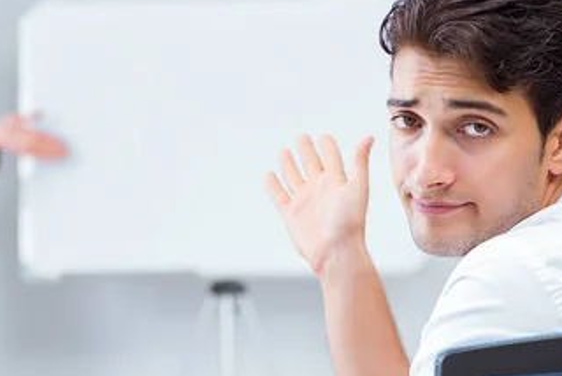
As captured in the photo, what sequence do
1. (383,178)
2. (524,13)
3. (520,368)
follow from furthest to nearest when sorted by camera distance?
(383,178), (524,13), (520,368)

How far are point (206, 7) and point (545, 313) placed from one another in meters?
2.51

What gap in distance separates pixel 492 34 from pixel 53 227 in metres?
2.33

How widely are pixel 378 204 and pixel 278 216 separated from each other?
0.28m

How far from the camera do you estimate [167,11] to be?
331 centimetres

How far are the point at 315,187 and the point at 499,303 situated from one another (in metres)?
0.48

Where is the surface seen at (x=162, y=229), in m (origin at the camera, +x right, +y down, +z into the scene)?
(-0.33, 0.11, 3.30)

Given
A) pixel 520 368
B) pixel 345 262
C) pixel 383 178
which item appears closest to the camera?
pixel 520 368

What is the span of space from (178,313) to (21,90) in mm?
809

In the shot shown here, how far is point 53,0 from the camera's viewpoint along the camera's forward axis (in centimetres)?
331

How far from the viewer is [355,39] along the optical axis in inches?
130

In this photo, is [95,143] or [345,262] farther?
[95,143]

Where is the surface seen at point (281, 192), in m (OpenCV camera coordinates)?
(0.00, 0.01, 1.38)

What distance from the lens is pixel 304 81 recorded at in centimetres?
330

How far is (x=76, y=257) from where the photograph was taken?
3303 millimetres

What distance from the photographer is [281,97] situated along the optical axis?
10.8 feet

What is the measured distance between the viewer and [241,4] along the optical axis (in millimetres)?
3317

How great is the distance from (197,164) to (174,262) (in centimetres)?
28

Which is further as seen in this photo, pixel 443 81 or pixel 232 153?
pixel 232 153

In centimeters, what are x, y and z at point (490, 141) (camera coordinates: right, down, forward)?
(20, -4, 115)

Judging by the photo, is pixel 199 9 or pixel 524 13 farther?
pixel 199 9

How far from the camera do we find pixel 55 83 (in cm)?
329

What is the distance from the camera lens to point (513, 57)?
1124 millimetres
